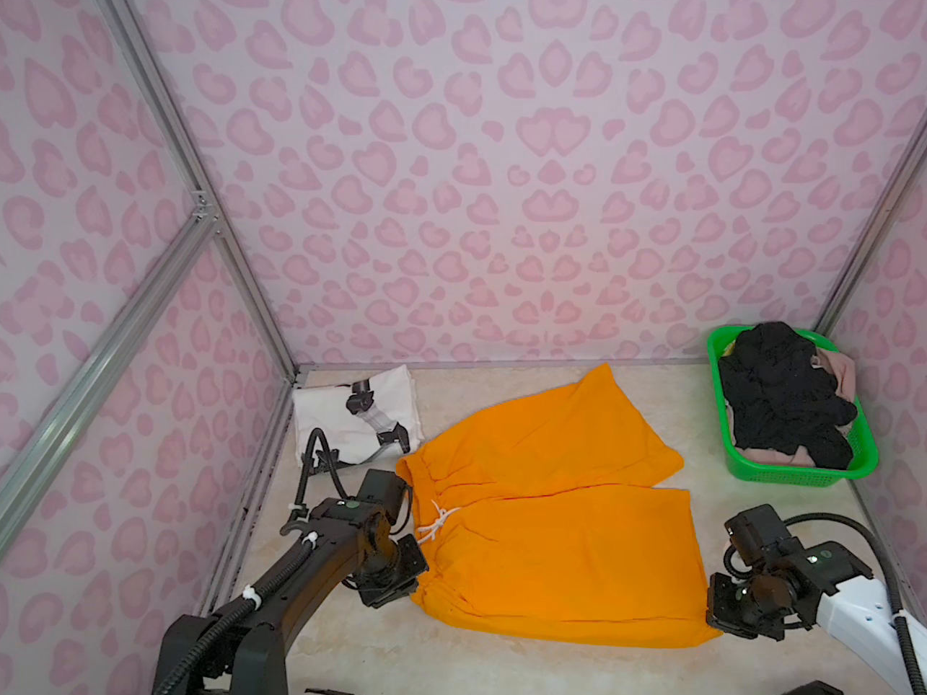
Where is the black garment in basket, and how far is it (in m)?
(781, 401), 1.020 m
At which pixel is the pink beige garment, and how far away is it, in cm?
(843, 368), 105.5 cm
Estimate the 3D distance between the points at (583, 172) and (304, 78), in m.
0.465
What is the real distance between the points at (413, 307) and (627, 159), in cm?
51.3
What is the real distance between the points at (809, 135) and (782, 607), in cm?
75.8
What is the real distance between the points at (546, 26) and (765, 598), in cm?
83.7
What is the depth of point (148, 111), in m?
0.814
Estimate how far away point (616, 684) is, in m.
0.809
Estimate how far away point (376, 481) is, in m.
0.726
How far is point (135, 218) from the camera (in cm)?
79.8
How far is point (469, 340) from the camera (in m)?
1.222
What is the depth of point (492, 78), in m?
0.831
